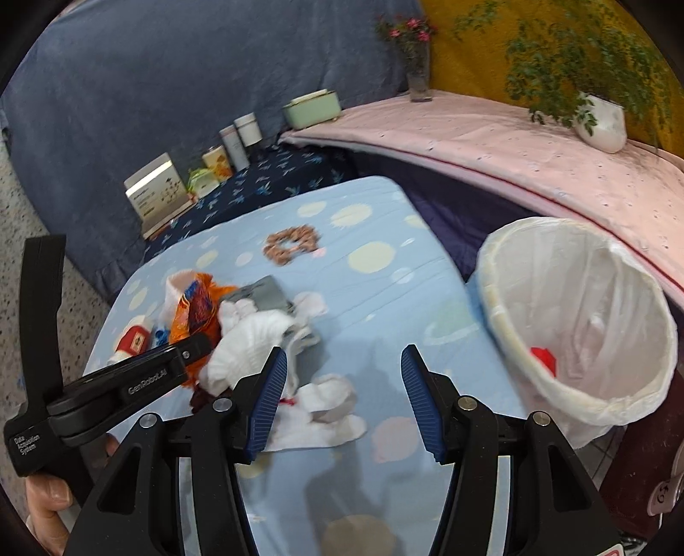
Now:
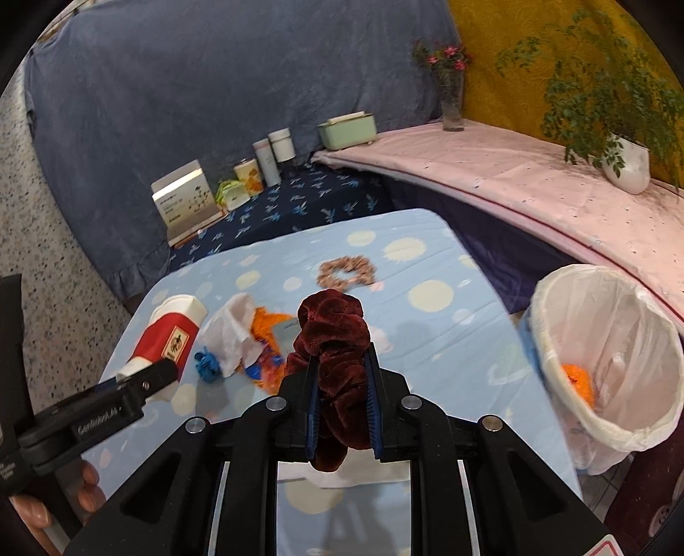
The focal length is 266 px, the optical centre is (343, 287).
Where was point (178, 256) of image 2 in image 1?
[151, 248]
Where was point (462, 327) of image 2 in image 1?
[400, 286]
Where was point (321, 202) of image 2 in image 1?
[284, 180]
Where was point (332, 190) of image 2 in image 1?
[296, 168]
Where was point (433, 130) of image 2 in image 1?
[400, 102]
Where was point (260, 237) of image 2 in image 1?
[222, 219]
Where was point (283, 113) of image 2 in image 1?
[247, 99]
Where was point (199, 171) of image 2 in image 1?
[169, 163]
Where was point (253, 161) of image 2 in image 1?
[220, 148]
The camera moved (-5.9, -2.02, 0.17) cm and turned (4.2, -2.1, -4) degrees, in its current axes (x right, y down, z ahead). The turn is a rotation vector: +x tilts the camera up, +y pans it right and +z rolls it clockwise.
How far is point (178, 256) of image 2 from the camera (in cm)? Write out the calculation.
Match in image 1: (151, 248)
Lens distortion: too large to triangulate
Estimated depth ≈ 66.9 cm
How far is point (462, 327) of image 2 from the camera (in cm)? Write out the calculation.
Match in image 1: (400, 286)
Lens distortion: too large to triangulate
Estimated depth ≈ 25.6 cm
